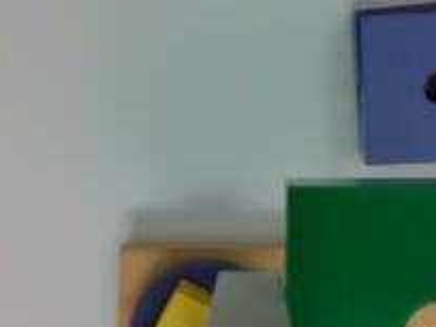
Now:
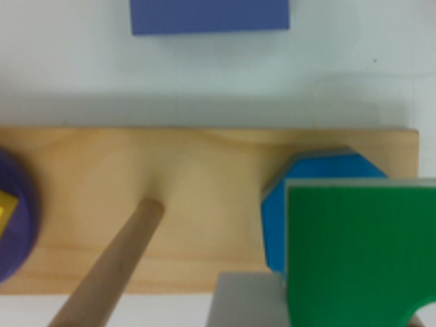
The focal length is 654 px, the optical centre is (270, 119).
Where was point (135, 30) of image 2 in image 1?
[369, 161]
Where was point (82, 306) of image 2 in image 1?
out of view
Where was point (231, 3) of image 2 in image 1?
out of view
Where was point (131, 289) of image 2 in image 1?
out of view
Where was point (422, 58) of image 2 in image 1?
out of view
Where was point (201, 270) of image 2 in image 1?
out of view
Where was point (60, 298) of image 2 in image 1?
out of view
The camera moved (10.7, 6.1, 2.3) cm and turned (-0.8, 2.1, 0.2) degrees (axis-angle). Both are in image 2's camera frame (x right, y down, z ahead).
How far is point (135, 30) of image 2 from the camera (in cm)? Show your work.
Same point in image 1: (369, 161)
Lens distortion: small
Corrected for the turn = (369, 161) rotated by (0.8, -2.1, -0.2) degrees = (345, 151)
Disparity in x = 345 - 135 = 210 px
Pixels from centre = 345 - 270 = 75 px
Depth = (focal length · move right - pixels from centre · move ahead) / disparity = (654 · 10.7 - 75 · 2.3) / 210 = (6997.8 - 172.5) / 210 = 6825.3 / 210 = 32.5 cm
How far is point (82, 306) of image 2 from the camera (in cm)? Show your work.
Same point in image 1: out of view, so can't triangulate
Depth by eye ≈ 19.5 cm
